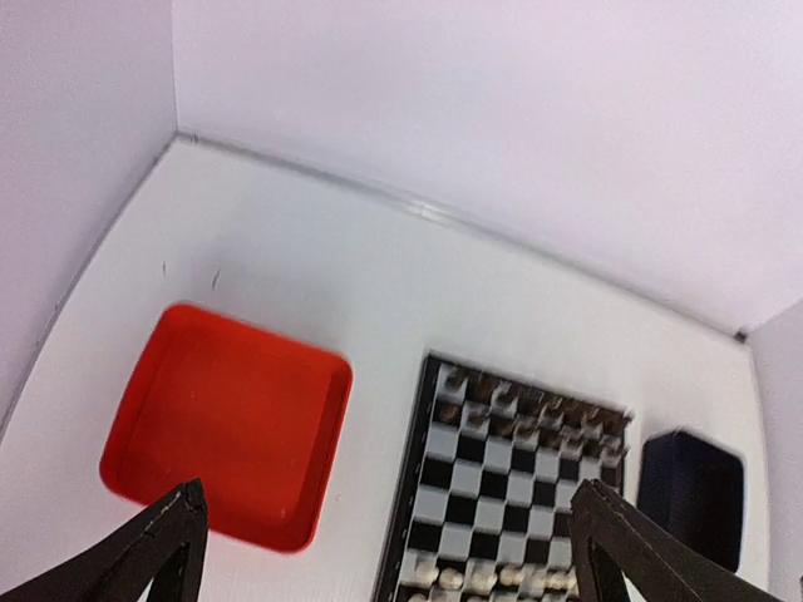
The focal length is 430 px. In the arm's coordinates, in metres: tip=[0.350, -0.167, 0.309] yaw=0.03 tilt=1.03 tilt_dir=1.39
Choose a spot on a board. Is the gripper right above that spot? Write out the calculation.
Board: pixel (503, 448)
Where the gripper would land: (277, 520)
Gap right in the picture ≈ 0.222 m
Gap up in the picture ≈ 0.078 m
Picture right, in the arm's axes = (cos(yaw), sin(yaw)) = (cos(0.03), sin(0.03)) = (1.000, 0.030)
Picture up, in the arm's axes = (-sin(yaw), cos(yaw)) = (-0.030, 1.000)
Move = gap right × picture right + gap up × picture up = 0.222 × (1.000, 0.030) + 0.078 × (-0.030, 1.000) = (0.220, 0.085) m
Target = tip + move = (0.350, -0.167) + (0.220, 0.085) = (0.570, -0.082) m
Length of the move = √(0.220² + 0.085²) = 0.236 m
Lined up (within 0.02 m)? 0.236 ≥ 0.02, so no
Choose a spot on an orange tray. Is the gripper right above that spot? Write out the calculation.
Orange tray: pixel (232, 404)
Where the gripper would land: (277, 520)
Gap right in the picture ≈ -0.051 m
Gap up in the picture ≈ 0.106 m
Picture right, in the arm's axes = (cos(yaw), sin(yaw)) = (cos(0.03), sin(0.03)) = (1.000, 0.030)
Picture up, in the arm's axes = (-sin(yaw), cos(yaw)) = (-0.030, 1.000)
Move = gap right × picture right + gap up × picture up = -0.051 × (1.000, 0.030) + 0.106 × (-0.030, 1.000) = (-0.054, 0.104) m
Target = tip + move = (0.350, -0.167) + (-0.054, 0.104) = (0.296, -0.063) m
Length of the move = √((-0.054)² + 0.104²) = 0.117 m
Lined up (within 0.02 m)? 0.117 ≥ 0.02, so no
